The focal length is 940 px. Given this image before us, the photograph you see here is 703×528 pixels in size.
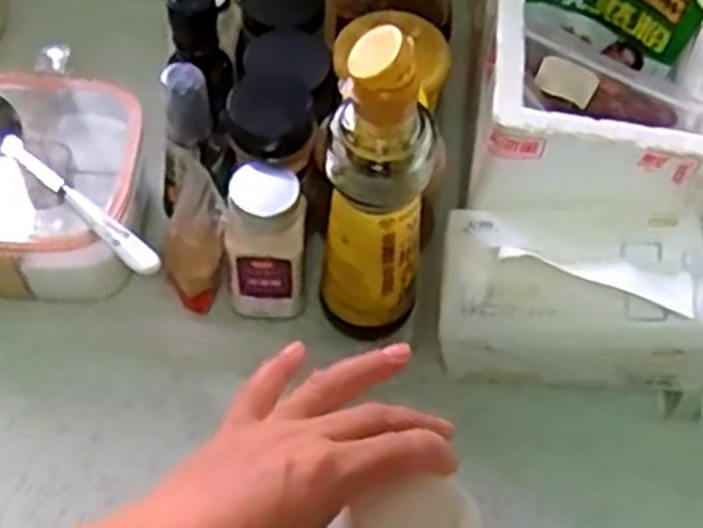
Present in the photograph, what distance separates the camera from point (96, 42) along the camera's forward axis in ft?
2.823

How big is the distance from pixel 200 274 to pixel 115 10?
0.356 metres

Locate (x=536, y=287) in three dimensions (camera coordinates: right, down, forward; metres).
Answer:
(0.110, 0.014, 0.559)

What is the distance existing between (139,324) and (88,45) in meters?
0.345

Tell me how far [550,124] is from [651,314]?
0.124 m

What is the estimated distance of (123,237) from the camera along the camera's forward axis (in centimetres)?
55.0

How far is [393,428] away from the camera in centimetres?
38.7

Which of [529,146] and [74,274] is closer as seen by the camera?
[529,146]

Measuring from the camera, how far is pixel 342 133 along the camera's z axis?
1.627ft

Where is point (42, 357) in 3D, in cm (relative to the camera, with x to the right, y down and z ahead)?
(-20.5, 6.2, 62.2)

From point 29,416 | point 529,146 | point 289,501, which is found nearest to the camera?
point 289,501

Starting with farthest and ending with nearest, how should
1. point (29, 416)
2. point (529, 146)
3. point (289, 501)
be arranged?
1. point (29, 416)
2. point (529, 146)
3. point (289, 501)

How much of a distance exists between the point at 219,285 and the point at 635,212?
10.96 inches

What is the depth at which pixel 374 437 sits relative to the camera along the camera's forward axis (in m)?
0.374

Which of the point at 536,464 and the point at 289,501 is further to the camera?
the point at 536,464

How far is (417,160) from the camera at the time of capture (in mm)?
507

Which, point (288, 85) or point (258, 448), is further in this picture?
point (288, 85)

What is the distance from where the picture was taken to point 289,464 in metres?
0.349

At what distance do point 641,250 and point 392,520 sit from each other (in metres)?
0.258

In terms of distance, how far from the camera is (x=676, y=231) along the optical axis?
0.563 m

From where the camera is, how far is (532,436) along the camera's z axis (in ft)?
2.009

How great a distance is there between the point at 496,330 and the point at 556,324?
0.036 meters

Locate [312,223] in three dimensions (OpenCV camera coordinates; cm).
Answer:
(-2.6, -2.7, 62.4)
